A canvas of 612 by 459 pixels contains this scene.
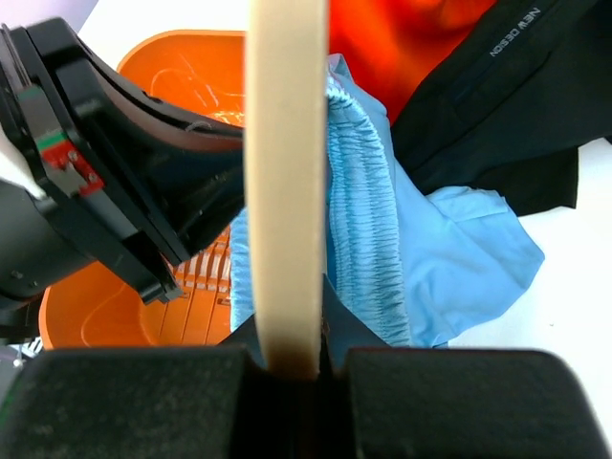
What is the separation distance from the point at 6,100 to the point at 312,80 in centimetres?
10.4

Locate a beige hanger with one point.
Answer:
[288,163]

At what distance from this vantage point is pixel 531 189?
1.577 ft

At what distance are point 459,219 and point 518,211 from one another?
75 millimetres

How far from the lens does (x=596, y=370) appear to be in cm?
43.1

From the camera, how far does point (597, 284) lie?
0.45 m

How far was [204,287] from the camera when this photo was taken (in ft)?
1.64

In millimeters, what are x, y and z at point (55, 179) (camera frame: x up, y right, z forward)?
(15, -71, 104)

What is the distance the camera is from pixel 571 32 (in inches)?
7.57

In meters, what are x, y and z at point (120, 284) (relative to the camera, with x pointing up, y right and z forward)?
(-0.062, -0.233, 0.457)

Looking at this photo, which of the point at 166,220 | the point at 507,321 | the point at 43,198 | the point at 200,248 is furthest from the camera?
the point at 507,321

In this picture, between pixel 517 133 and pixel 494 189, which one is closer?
pixel 517 133

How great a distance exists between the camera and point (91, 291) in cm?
41.4

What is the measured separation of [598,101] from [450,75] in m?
0.11

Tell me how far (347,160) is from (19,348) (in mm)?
577

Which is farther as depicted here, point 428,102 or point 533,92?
point 428,102

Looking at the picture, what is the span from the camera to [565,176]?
0.48m

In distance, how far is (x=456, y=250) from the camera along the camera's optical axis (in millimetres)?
478
